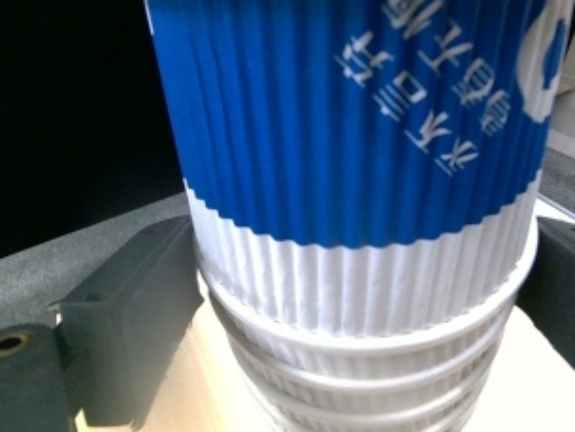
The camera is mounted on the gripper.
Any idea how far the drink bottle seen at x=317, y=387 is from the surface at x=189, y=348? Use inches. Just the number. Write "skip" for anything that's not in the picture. skip
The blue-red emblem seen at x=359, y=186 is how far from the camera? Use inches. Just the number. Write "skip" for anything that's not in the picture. skip
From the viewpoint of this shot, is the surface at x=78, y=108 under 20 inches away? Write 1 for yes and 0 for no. 0
